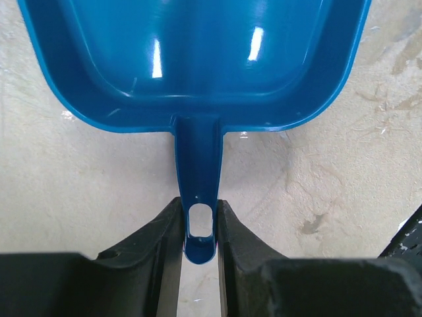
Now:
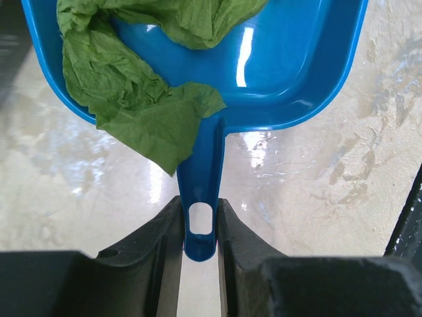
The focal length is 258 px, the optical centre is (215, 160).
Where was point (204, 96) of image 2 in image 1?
moved
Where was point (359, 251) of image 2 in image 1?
[406, 181]
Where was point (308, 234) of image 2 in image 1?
[340, 155]
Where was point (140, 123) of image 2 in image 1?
moved
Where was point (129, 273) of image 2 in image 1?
on the gripper
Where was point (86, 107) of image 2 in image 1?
moved
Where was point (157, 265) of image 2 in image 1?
on the gripper
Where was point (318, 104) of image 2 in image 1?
moved
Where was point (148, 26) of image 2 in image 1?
out of view
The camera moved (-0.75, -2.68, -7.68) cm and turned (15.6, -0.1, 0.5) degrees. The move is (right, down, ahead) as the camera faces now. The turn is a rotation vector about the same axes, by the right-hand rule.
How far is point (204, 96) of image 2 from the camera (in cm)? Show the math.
Same point in image 1: it moved, so can't triangulate
Depth: about 10.8 cm
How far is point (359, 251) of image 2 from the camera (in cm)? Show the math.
Same point in image 1: (406, 181)
Lens distortion: small
Corrected for the turn = (406, 181) rotated by (-15.6, 0.1, -0.5) degrees = (419, 253)
Shift in x = 419 - 359 = 60 px
Pixels from centre = 419 - 215 = 204 px
Depth = (focal length * move right - pixels from centre * move ahead) / shift = (258 * (-0.75) - 204 * (-7.68)) / 60 = (-193.5 - (-1566.72)) / 60 = 1373.22 / 60 = 22.9 cm
